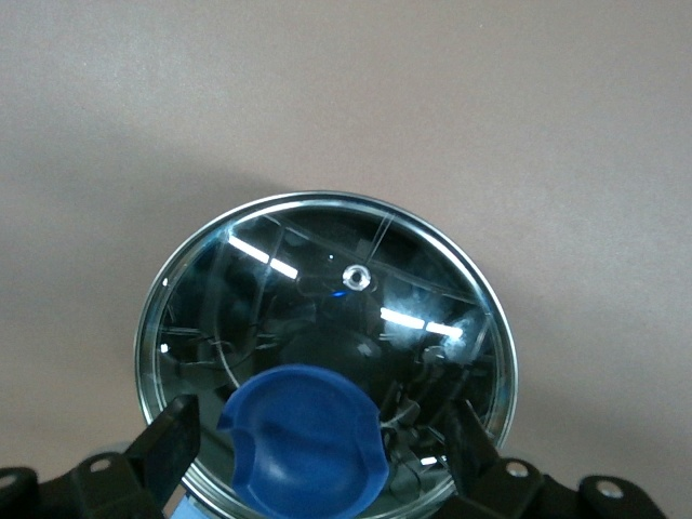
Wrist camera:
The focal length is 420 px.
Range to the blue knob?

roughly 145 mm

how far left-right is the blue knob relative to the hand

left by 5 mm

